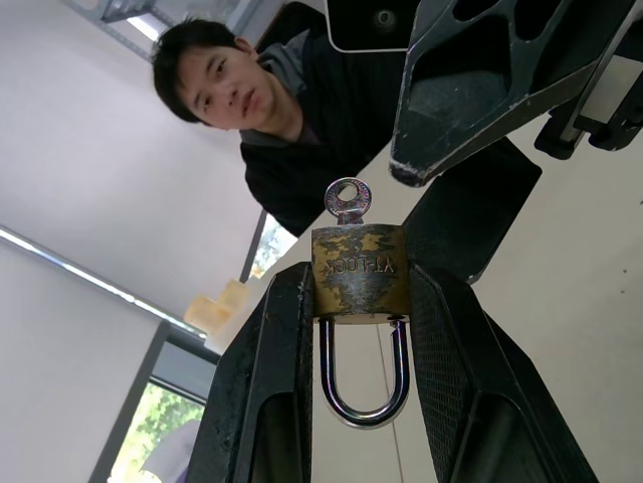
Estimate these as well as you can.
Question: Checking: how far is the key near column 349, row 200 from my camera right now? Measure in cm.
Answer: 11.3 cm

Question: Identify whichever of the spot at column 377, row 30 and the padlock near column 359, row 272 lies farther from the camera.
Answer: the spot at column 377, row 30

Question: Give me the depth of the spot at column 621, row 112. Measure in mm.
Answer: 97 mm

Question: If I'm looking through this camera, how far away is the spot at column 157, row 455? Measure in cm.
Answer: 42.7 cm

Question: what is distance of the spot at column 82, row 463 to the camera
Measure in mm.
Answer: 617 mm

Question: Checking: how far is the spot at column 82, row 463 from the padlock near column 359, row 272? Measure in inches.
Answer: 29.0 in

